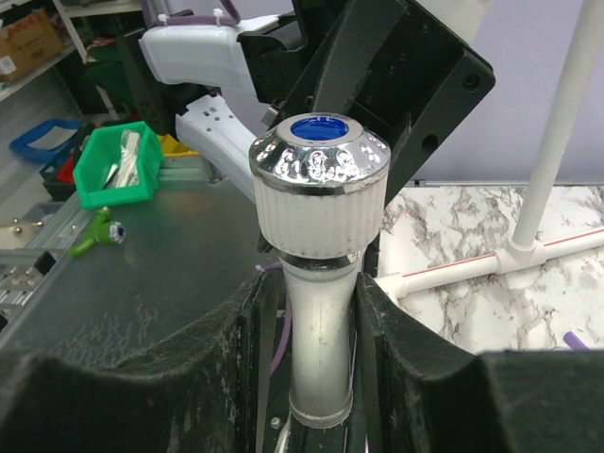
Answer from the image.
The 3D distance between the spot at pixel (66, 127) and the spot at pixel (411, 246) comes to 219.7 cm.
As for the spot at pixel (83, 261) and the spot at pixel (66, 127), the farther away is the spot at pixel (66, 127).
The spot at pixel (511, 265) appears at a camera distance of 51.4 cm.
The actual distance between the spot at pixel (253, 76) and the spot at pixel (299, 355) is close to 28.0 cm.
